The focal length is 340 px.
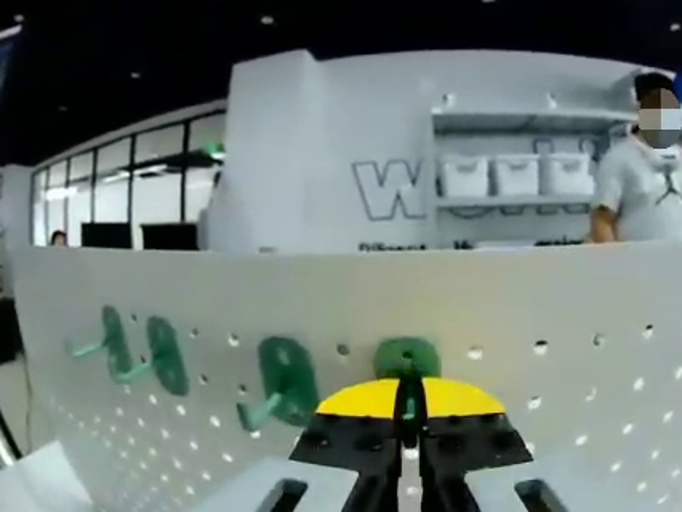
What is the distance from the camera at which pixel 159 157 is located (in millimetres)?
3732

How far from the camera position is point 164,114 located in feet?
11.643

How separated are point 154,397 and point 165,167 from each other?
425.4 cm

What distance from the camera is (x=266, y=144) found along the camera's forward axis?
101.71 inches

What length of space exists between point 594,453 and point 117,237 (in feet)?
10.422

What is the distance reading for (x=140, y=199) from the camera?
386.9 cm

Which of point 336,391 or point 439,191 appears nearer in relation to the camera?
point 336,391

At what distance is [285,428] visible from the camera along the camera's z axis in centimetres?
14.6

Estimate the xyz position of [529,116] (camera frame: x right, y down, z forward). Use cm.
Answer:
(117.3, -88.9, 178.1)

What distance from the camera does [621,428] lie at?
101 millimetres

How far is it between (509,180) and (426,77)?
3.949 feet

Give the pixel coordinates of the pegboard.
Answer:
[629, 368]

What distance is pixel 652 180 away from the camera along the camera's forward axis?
754 millimetres

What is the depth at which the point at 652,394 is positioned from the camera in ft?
0.314

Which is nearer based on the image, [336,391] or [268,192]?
[336,391]

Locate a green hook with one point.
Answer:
(407,359)

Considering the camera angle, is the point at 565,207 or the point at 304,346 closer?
the point at 304,346

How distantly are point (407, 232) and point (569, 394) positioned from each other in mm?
2511

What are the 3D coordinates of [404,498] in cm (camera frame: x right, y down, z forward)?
(2.4, 12.1, 13.5)

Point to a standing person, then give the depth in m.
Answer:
[657,184], 0.746 m
